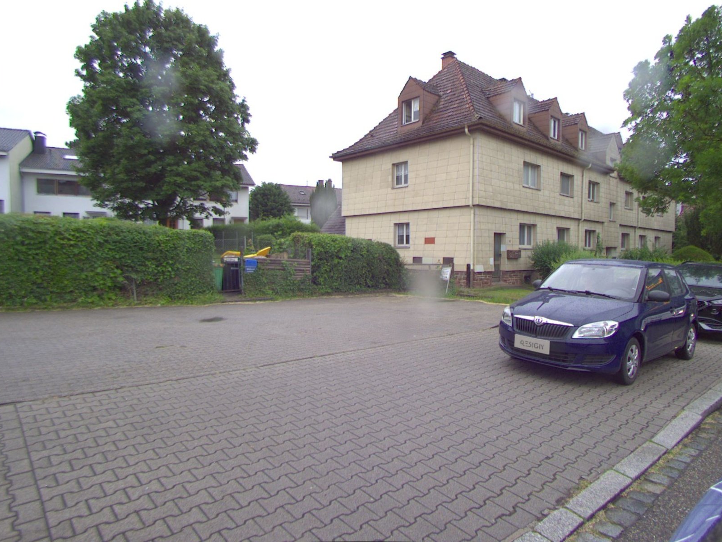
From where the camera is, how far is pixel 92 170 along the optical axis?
2785 centimetres

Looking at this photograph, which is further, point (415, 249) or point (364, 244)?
point (415, 249)

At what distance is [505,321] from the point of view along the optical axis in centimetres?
597

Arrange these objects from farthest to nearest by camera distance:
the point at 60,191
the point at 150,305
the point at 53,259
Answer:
the point at 60,191
the point at 150,305
the point at 53,259

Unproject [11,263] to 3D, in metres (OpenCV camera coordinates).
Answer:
(-7.72, -0.17, 9.98)

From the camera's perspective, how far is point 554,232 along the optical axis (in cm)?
2181

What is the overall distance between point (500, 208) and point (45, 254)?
50.8 feet

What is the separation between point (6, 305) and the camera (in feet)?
32.5

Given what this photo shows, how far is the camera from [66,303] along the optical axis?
10621 mm

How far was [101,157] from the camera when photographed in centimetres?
2649

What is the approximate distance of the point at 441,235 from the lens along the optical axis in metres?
18.7

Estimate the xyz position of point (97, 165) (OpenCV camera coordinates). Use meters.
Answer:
(-15.62, -5.98, 26.65)

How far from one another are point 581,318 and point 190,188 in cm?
2462

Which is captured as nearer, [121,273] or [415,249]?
[121,273]

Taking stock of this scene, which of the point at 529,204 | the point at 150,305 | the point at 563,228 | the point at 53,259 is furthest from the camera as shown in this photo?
the point at 563,228

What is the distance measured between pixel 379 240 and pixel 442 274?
293 centimetres

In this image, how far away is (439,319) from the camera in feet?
32.7

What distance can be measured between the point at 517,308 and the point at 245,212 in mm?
40920

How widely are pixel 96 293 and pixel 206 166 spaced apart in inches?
656

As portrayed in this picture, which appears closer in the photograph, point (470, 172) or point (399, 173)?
point (470, 172)

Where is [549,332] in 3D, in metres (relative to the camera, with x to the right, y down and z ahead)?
(2.24, 0.71, 5.30)

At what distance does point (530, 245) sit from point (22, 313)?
742 inches

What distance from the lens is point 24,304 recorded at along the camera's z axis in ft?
33.1
